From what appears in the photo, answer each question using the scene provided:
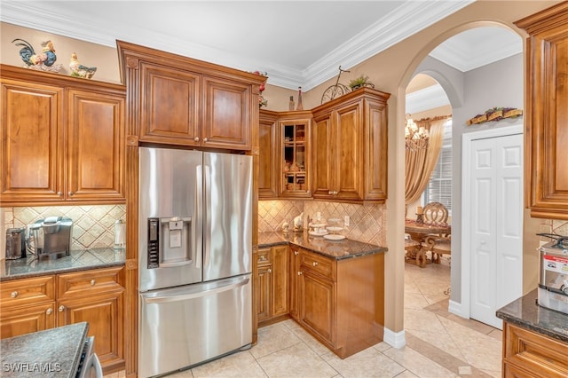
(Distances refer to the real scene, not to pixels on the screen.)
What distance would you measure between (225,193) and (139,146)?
2.73 feet

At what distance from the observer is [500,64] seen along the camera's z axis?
9.87 feet

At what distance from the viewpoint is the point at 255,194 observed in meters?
2.70

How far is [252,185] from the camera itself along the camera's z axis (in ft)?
8.73

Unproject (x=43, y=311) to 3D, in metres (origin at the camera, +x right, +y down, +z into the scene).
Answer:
(-1.83, 0.94, 2.02)

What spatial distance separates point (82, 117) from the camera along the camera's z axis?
2.35 metres

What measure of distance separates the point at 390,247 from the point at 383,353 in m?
1.02

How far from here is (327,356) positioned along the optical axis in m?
2.54

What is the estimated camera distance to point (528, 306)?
58.9 inches

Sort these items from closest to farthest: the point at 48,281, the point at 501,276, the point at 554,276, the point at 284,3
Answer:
the point at 554,276 < the point at 48,281 < the point at 284,3 < the point at 501,276

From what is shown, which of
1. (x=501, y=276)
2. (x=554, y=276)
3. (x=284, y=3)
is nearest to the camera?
(x=554, y=276)

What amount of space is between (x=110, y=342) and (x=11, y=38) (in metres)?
2.89

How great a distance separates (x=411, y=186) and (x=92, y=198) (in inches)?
234

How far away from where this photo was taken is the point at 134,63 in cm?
219

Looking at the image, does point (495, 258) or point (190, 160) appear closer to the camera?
point (190, 160)

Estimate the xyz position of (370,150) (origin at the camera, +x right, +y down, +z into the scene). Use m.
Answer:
(0.87, -0.39, 2.65)

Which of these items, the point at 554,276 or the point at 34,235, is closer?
the point at 554,276

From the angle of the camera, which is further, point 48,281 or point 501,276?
point 501,276

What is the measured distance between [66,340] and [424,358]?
280 cm

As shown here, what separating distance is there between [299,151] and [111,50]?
2377 millimetres

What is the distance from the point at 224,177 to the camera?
248 centimetres

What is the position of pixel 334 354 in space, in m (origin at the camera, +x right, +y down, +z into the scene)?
(0.49, 1.61, 2.56)

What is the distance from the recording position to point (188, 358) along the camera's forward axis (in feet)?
7.64
